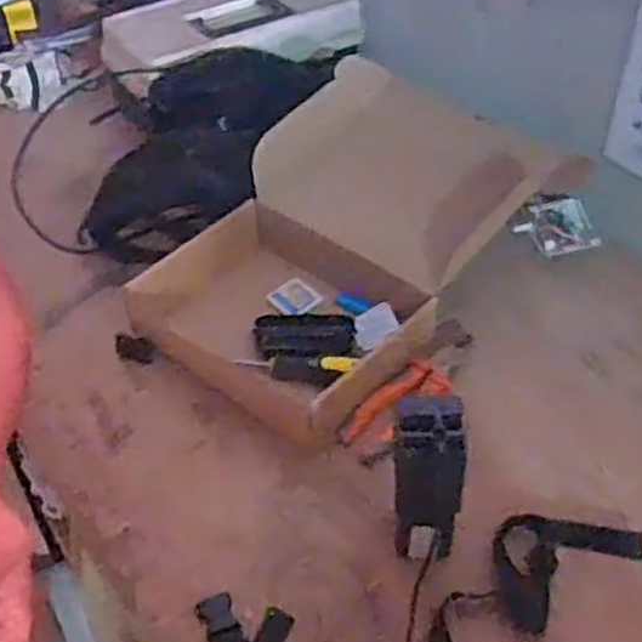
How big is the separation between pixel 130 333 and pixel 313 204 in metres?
0.262

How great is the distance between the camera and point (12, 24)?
4.921ft

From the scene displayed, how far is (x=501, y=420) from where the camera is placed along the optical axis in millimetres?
897

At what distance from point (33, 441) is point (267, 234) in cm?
37.5

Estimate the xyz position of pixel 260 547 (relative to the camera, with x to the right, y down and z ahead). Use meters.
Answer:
(-0.055, 0.207, 0.796)

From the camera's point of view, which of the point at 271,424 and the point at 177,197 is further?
the point at 177,197

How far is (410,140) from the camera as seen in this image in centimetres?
110.4

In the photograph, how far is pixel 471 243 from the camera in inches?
39.91

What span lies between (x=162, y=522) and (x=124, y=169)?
517 mm

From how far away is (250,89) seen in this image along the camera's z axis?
4.082ft

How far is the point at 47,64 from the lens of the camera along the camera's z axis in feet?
4.690

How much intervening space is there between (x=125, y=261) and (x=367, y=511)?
1.651ft

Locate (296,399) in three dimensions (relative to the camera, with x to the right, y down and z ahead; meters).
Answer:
(-0.025, 0.083, 0.911)

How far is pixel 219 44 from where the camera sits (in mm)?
1281

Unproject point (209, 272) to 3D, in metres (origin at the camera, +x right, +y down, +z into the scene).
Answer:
(-0.135, -0.059, 1.052)

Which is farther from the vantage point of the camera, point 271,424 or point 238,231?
point 238,231

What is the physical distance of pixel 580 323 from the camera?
0.995 meters

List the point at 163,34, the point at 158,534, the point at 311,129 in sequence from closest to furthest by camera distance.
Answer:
the point at 158,534 < the point at 311,129 < the point at 163,34

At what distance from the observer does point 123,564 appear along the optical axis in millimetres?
773

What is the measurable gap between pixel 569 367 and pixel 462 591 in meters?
0.316

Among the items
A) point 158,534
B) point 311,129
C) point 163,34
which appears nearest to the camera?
point 158,534

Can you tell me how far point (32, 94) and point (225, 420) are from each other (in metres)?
0.762

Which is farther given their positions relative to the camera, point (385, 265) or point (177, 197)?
point (177, 197)
